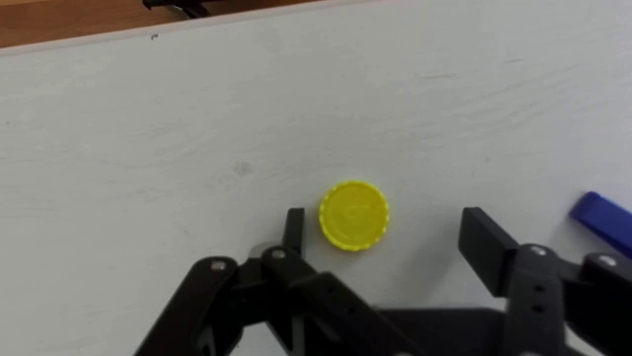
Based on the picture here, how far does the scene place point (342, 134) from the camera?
16.6 cm

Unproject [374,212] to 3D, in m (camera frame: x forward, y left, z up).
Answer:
(0.164, -0.025, -0.014)

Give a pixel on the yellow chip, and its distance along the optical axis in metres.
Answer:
(353, 215), 0.164 metres

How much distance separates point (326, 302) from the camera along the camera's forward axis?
0.089 meters

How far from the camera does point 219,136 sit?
0.164 m

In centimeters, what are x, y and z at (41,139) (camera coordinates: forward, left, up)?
(16.2, 12.4, 1.8)

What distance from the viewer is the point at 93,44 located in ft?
0.530

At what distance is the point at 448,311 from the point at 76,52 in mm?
181

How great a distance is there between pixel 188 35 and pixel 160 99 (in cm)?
3.1

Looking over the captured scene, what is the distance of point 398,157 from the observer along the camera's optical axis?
0.167m

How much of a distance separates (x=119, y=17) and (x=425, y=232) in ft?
2.922

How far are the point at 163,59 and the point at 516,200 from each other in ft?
0.570

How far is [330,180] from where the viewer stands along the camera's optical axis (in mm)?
166

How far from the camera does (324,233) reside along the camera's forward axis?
0.546 ft

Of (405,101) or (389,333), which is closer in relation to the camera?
(389,333)

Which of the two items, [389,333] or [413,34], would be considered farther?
[413,34]

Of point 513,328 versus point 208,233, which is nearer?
point 513,328

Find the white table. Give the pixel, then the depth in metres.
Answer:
(148, 149), 0.163 metres

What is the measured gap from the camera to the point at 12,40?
0.799 meters
